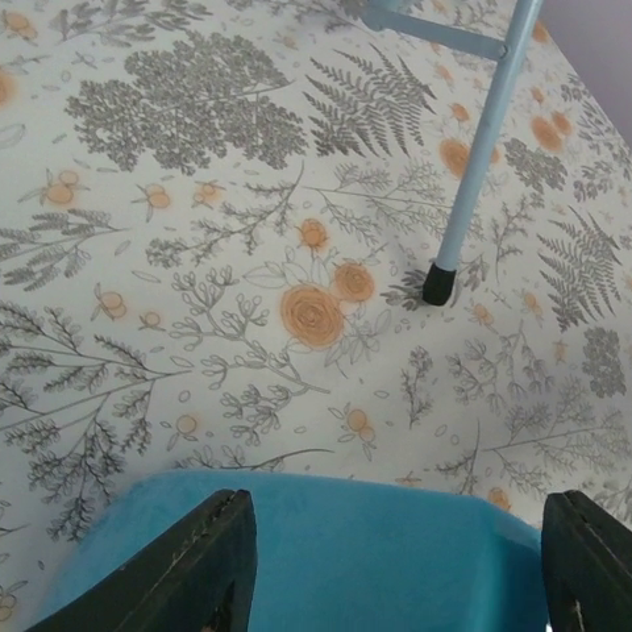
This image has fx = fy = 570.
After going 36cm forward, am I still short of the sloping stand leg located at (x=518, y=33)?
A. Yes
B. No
B
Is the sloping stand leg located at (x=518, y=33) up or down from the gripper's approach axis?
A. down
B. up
B
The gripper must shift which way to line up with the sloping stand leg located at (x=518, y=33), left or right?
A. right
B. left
A
